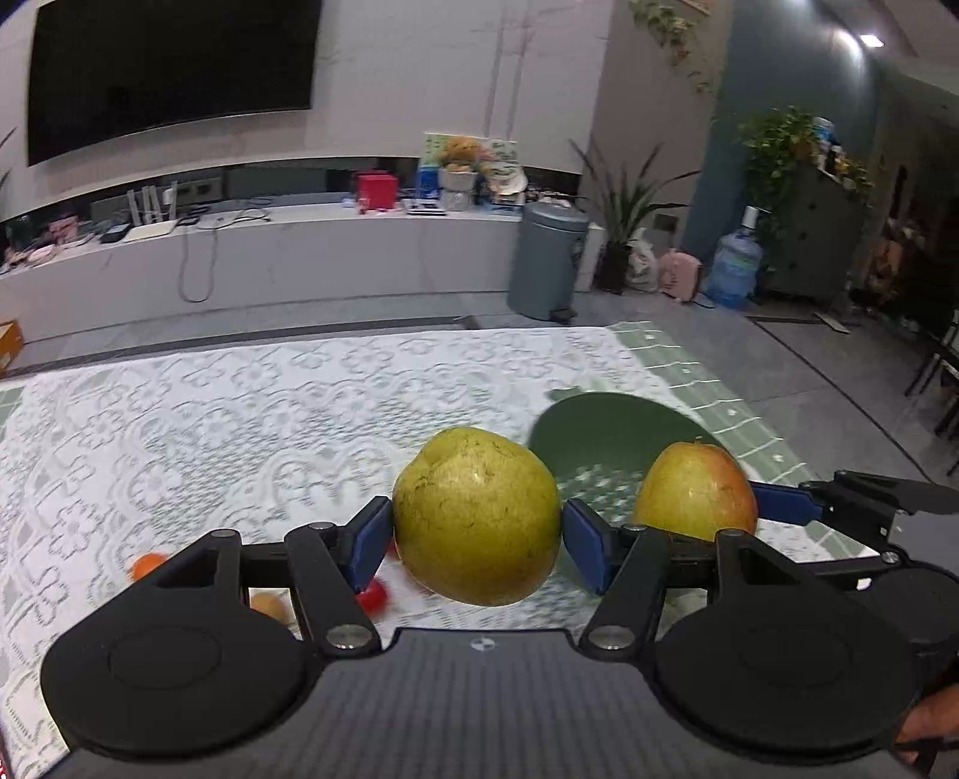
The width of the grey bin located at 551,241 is 0.24 metres.
